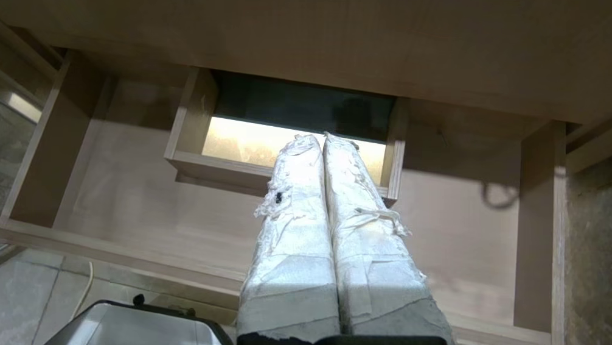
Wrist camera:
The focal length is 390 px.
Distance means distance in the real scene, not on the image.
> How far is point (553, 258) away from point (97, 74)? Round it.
roughly 94 cm
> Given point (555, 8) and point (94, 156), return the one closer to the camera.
point (555, 8)
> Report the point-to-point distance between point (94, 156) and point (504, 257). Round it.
roughly 85 cm
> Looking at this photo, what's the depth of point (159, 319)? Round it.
roughly 74 cm
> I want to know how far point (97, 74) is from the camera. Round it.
roughly 84 cm
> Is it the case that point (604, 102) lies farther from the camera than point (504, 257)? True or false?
false
